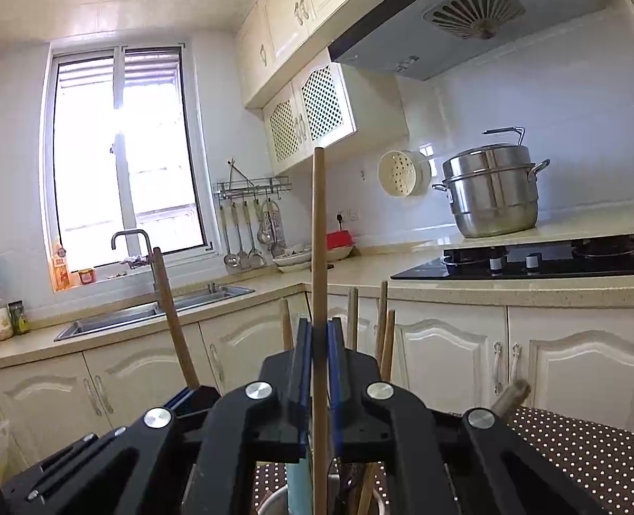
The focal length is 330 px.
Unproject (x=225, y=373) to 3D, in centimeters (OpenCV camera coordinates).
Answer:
(-32.3, 41.2, 106.9)

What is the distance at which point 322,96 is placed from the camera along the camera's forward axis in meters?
1.34

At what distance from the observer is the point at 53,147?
1.26m

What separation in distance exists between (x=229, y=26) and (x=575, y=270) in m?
2.17

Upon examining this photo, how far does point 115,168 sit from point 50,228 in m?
0.47

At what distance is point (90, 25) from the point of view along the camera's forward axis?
44.41 inches

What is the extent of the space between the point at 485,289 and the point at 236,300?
818 mm

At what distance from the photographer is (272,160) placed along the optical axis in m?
1.82

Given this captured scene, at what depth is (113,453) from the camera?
0.176 ft

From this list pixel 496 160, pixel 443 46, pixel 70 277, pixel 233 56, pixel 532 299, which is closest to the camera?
pixel 532 299

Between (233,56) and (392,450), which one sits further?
(233,56)

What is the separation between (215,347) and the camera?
3.468 feet

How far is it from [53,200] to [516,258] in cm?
195.8

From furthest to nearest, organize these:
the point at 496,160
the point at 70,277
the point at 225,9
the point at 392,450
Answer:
1. the point at 225,9
2. the point at 70,277
3. the point at 496,160
4. the point at 392,450

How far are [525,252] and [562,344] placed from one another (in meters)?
0.28

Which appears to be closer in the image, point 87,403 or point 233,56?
point 87,403

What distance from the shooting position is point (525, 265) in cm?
68.2

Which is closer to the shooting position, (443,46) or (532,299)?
(532,299)

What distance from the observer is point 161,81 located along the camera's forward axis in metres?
1.59

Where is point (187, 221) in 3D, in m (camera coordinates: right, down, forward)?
(-0.711, -0.197, 1.681)

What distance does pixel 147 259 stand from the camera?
1292 mm

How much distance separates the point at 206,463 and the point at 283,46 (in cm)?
161.1

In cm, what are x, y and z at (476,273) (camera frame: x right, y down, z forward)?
(41.0, 4.3, 77.0)
